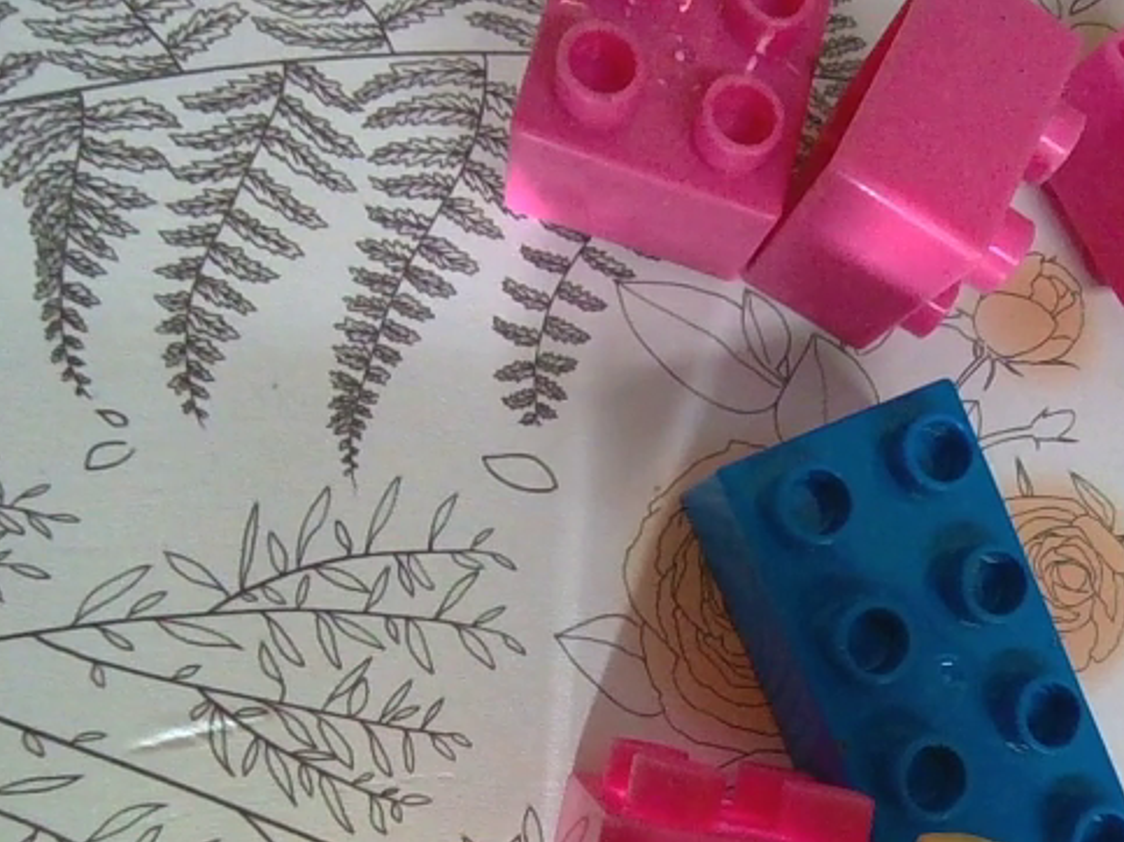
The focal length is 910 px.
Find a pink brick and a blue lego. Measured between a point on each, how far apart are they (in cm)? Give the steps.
Pink brick: at (662, 105), depth ≈ 10.0 cm
Blue lego: at (862, 547), depth ≈ 10.2 cm
Gap across the image ≈ 5.4 cm
Depth gap = 10.2 − 10.0 = 0.2 cm
Total distance = √(gap across the image² + depth gap²) = √(5.4² + 0.2²) = 5.4 cm
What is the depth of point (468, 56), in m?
0.117
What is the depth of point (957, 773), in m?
0.101
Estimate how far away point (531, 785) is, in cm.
11.0
